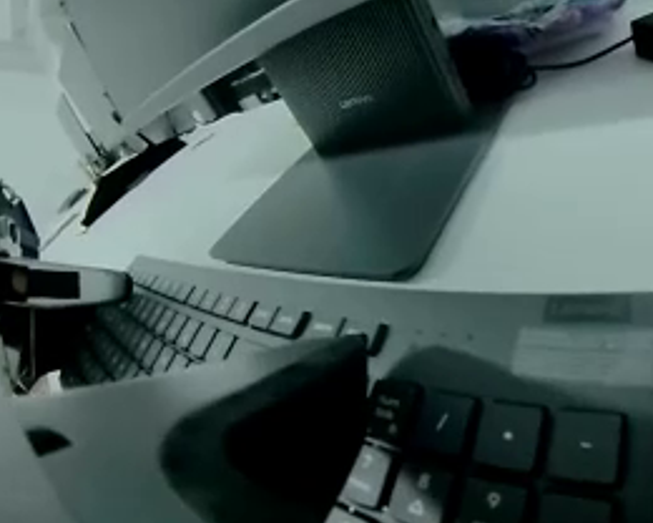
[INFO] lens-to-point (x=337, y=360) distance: 8.9 cm.
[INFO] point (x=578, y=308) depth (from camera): 9.4 cm.
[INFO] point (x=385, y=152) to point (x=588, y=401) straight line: 23.4 cm.
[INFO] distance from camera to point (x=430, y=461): 9.8 cm.
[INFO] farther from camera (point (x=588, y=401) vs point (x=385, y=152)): Point (x=385, y=152).
